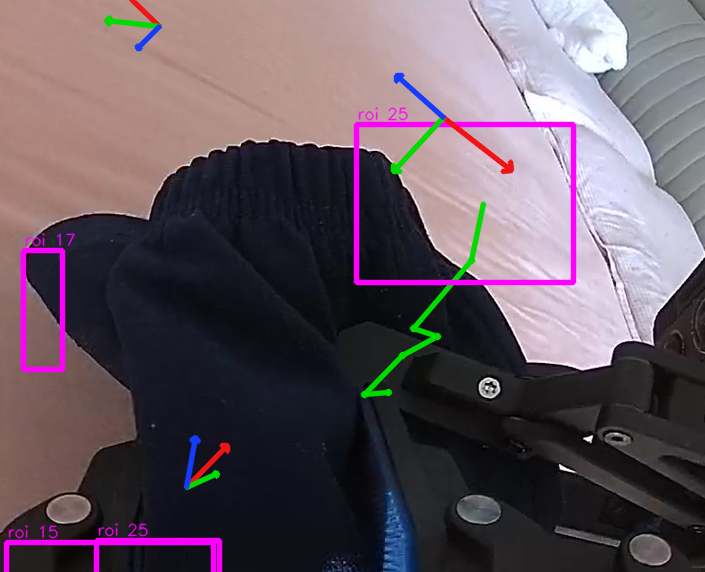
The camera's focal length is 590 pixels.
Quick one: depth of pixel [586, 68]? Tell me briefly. Pixel [586, 68] sits about 1.134 meters away.
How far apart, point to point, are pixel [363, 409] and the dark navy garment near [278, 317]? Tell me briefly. About 0.025 meters apart.
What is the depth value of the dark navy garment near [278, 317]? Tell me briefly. 0.118 meters or so.
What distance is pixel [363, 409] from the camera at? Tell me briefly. Estimated at 0.112 meters.
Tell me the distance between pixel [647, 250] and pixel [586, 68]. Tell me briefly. My estimate is 0.544 meters.
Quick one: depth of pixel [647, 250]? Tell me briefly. Roughly 0.782 meters from the viewpoint.
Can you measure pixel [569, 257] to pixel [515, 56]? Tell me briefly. That's roughly 0.439 meters.
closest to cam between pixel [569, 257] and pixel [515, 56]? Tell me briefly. The closer one is pixel [569, 257].
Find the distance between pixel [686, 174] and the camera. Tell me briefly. 1.019 meters.
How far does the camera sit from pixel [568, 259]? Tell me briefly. It's about 0.626 meters away.
